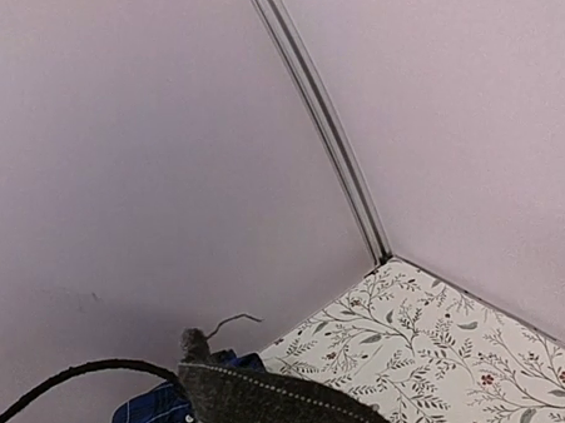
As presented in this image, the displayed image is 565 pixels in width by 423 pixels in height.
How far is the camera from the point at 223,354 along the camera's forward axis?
581 mm

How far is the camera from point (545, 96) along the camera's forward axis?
0.305 metres

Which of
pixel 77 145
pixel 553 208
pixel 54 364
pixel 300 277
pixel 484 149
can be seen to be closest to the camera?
pixel 553 208

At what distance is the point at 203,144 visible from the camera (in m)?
0.595

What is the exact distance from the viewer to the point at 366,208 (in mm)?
708

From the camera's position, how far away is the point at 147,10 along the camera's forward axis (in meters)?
0.521

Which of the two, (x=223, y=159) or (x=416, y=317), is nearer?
(x=416, y=317)

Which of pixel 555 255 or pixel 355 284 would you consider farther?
pixel 355 284

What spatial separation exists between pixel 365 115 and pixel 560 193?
0.983ft

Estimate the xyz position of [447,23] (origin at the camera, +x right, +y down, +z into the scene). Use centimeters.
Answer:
(15.7, -17.6, 35.5)

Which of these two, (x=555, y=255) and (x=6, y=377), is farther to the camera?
(x=6, y=377)

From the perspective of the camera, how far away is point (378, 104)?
534mm

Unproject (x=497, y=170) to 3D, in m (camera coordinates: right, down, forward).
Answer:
(0.224, -0.045, 0.405)

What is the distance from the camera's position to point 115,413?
1.825 ft

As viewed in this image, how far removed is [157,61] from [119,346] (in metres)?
0.426

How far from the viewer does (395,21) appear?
1.364 feet

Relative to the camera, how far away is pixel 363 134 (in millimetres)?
608

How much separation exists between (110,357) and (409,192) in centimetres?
51.1

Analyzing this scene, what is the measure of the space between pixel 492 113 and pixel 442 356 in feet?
0.948

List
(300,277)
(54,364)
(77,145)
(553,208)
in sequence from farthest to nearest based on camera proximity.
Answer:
(300,277) → (54,364) → (77,145) → (553,208)

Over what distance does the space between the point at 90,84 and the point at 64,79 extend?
3.7cm

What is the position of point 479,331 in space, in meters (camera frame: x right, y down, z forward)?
(0.249, 0.144, 0.484)

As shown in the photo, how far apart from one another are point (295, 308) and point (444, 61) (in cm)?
47.3
